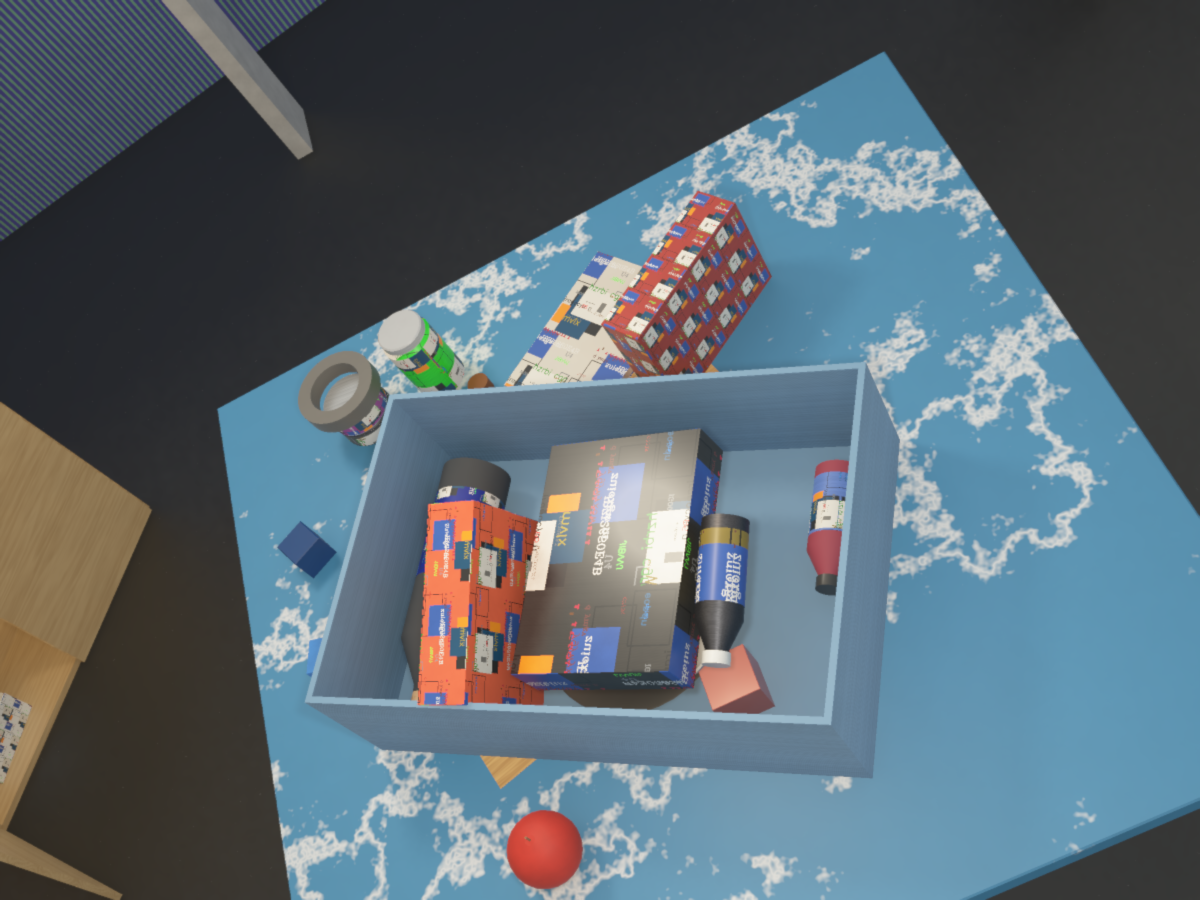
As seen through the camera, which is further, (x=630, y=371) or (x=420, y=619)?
(x=630, y=371)

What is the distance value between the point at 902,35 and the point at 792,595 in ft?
6.623

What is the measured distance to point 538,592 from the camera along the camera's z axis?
1537 mm

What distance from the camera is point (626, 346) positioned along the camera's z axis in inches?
66.22

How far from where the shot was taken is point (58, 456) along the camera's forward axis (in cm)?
311.9

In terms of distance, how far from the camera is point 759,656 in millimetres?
1543

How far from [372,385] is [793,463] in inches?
23.06

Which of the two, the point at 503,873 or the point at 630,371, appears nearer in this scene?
the point at 503,873

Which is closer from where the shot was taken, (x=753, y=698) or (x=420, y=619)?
(x=753, y=698)

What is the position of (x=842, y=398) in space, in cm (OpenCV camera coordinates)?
(26.9, -5.7, 153.7)

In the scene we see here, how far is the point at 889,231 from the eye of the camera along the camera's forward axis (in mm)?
1764

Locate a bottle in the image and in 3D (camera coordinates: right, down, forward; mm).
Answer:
(721, 585), at (126, 140, 1435)

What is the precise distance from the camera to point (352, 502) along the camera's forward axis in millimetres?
1895

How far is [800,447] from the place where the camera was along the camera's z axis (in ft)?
5.422

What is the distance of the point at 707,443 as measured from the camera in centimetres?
153.4

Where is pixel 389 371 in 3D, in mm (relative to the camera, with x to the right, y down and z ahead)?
(-302, -113, 1990)

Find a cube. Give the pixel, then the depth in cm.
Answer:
[306, 549], 182.3 cm

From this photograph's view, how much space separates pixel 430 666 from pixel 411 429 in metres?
0.376

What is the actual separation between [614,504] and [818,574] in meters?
0.237
